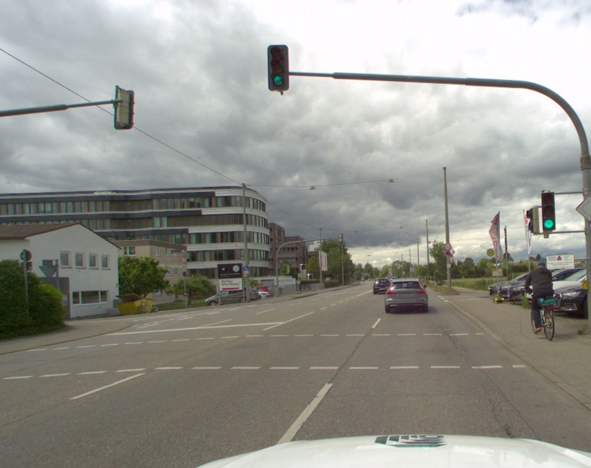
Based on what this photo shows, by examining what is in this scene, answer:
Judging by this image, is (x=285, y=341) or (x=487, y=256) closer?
(x=285, y=341)

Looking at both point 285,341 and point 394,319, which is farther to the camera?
point 394,319

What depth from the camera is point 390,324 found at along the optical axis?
13435mm

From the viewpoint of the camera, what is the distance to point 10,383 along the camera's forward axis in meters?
8.32

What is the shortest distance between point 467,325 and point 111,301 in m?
42.9

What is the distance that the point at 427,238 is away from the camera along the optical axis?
6686 cm

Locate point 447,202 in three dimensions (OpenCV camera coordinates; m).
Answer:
(12.91, -2.79, 34.16)

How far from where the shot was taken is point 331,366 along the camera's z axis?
728cm

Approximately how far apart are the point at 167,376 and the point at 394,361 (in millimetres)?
3761

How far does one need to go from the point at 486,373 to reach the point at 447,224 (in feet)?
98.3

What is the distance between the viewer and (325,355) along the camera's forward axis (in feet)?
27.8

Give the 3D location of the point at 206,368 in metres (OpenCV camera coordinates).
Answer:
(-1.45, 2.35, 7.89)

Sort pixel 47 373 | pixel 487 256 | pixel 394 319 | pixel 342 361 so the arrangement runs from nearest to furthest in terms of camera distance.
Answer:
pixel 342 361
pixel 47 373
pixel 394 319
pixel 487 256

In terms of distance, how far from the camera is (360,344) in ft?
31.1

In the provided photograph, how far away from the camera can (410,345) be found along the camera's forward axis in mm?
8989

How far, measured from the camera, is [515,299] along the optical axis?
51.9ft

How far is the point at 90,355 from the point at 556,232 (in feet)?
36.8

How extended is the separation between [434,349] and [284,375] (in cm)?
332

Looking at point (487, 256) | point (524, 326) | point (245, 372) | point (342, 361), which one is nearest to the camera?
point (245, 372)

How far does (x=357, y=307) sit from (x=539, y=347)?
15.0m

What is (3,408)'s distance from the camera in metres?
6.28

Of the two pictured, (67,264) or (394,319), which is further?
(67,264)

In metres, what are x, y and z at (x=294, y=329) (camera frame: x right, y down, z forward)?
(0.09, 2.88, 13.07)
